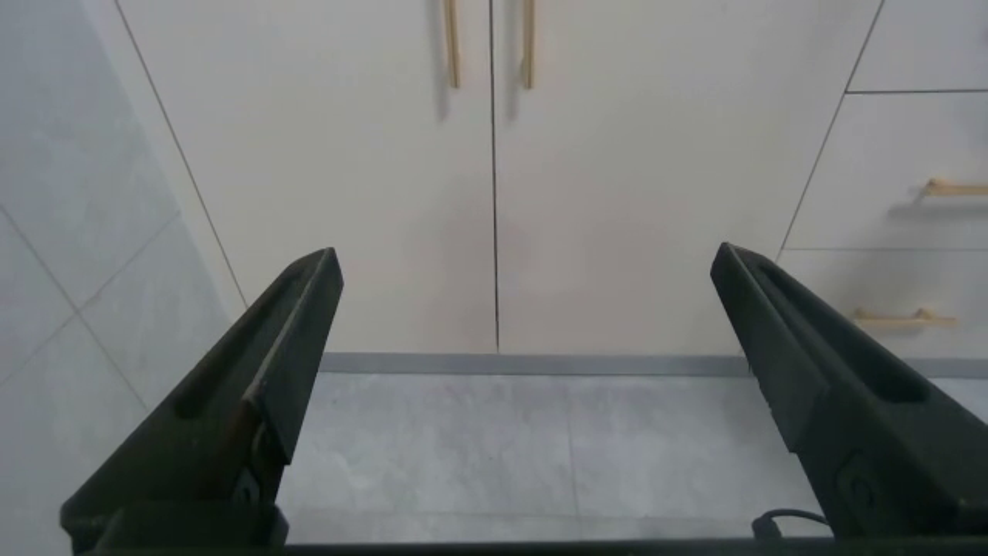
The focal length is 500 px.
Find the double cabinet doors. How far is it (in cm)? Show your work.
Location: (649, 170)
Endpoints: (193, 176), (808, 176)
Size in the image = 808 − 193 = 615 px
Real size ≈ 82.1 cm
Distance = focal length × real size ÷ size in the image = 500 × 82.1 ÷ 615 = 66.7 cm
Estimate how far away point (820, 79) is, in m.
0.57
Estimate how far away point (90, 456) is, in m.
0.58
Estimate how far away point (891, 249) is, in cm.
71.8
